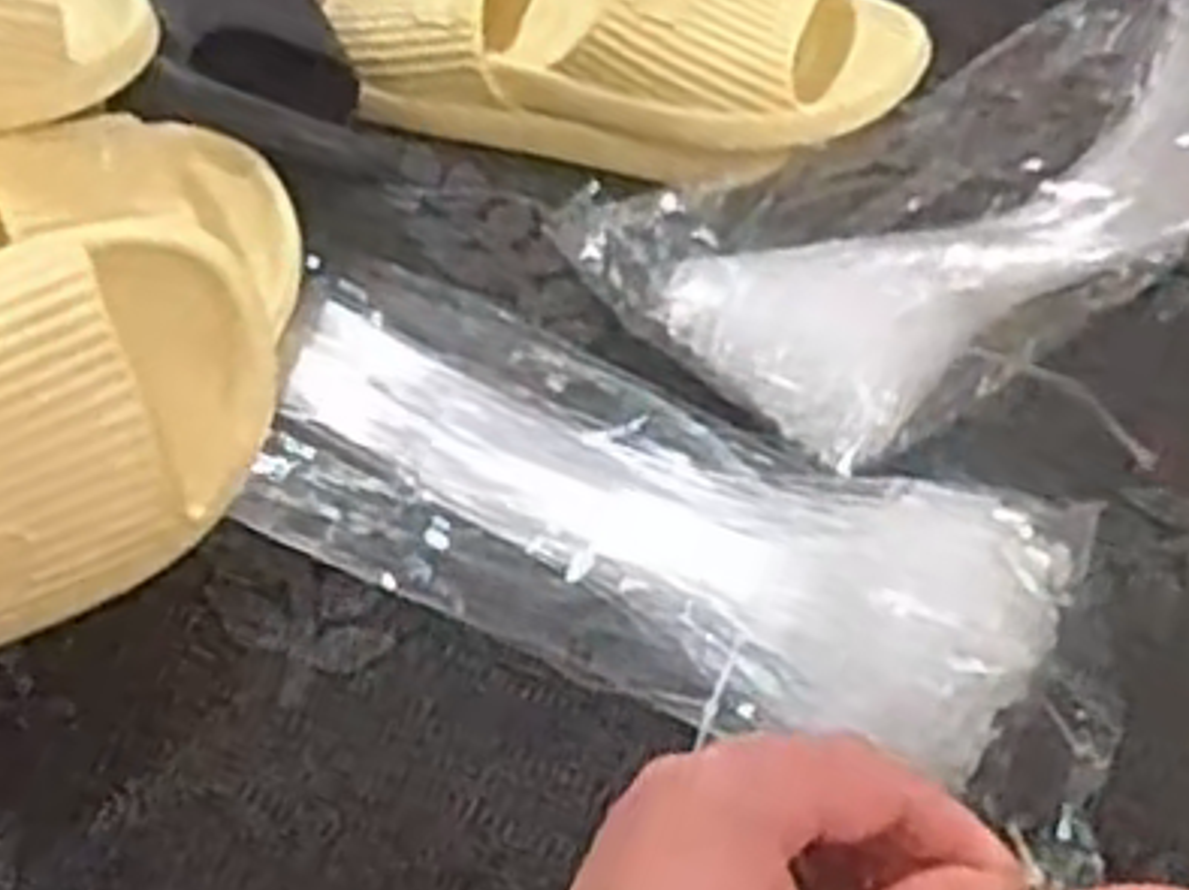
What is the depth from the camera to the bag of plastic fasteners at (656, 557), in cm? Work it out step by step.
Opposite edges: (277, 405), (1039, 681)
Actual size across the line of sight ≈ 26.6 cm
Size in the image = √((1039 − 277)² + (681 − 405)²) = 810 px
Focal length ≈ 1780 px
Depth = focal length × actual size / size in the image = 1780 × 26.6 / 810 = 58.5 cm
